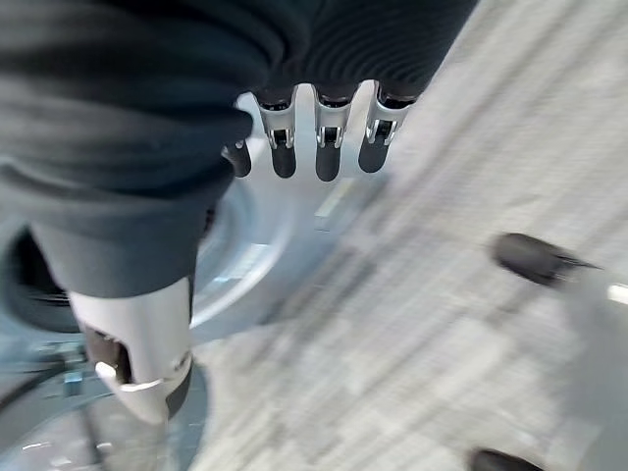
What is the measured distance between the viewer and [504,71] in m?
0.57

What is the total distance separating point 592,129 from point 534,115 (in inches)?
3.43

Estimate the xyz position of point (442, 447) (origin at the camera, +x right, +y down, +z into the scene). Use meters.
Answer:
(0.289, 0.401, 0.631)

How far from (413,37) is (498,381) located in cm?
67.6

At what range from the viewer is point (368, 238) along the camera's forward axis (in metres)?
0.72

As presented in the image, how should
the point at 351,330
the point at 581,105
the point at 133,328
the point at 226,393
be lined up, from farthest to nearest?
the point at 226,393 → the point at 351,330 → the point at 581,105 → the point at 133,328

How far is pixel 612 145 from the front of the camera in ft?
1.59

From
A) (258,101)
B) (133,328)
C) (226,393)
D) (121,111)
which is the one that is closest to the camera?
(121,111)

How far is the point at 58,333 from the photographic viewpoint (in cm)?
38.3

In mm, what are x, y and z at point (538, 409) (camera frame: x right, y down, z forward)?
(421, 282, 546)

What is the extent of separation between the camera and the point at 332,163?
0.17 m

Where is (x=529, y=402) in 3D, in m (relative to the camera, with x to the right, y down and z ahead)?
(0.410, 0.272, 0.552)

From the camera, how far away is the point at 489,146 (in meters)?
0.58

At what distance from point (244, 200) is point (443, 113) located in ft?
1.50

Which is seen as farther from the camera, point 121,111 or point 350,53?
point 350,53

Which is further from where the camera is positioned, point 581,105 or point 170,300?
point 581,105

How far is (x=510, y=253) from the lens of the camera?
552 mm

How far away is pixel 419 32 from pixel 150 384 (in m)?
0.11

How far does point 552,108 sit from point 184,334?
696 mm

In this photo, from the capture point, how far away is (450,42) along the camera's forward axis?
79 millimetres

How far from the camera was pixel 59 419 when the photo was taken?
1.356 feet

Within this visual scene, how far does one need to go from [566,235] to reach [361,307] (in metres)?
0.40

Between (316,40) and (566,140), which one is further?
(566,140)
